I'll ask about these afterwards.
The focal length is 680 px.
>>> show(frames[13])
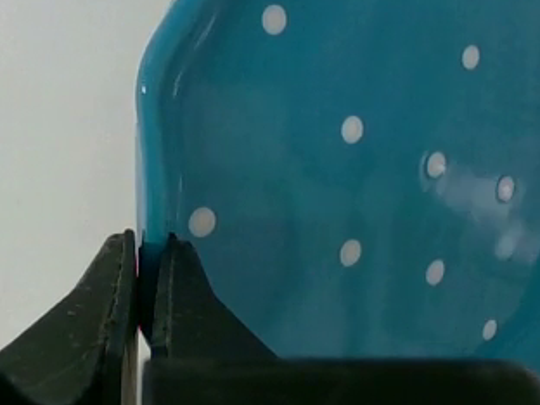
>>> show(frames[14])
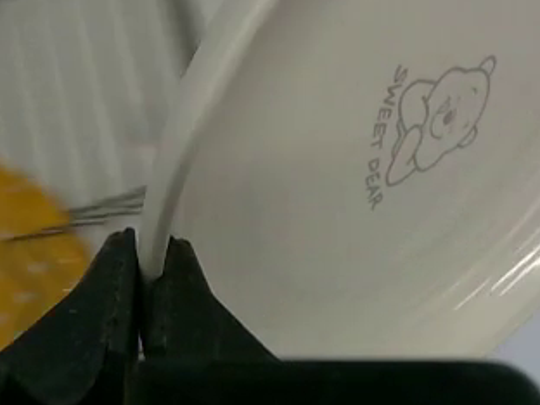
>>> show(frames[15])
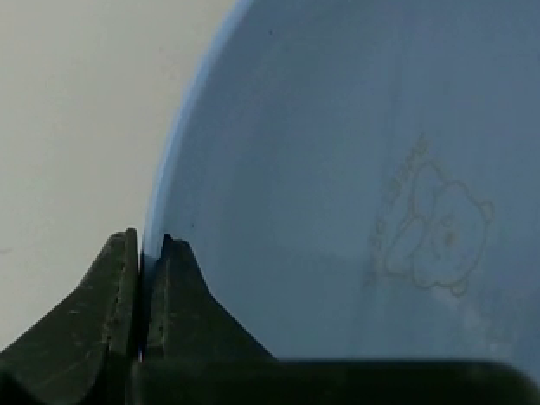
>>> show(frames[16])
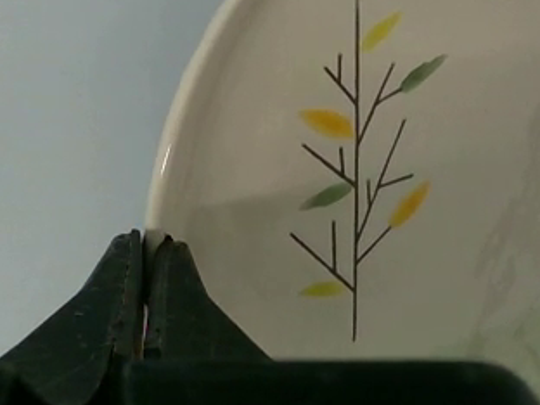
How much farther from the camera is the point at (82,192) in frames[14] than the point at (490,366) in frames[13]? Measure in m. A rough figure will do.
0.47 meters.

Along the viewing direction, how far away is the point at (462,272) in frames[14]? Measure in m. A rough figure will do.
0.23 meters.

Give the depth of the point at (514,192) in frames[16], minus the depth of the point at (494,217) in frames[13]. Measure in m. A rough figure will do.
-0.05 meters.

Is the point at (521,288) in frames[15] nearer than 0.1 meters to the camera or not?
No.

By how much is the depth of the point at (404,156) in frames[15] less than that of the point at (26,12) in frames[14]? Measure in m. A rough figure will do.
0.34 meters.

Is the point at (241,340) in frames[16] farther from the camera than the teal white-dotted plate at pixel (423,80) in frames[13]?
No.

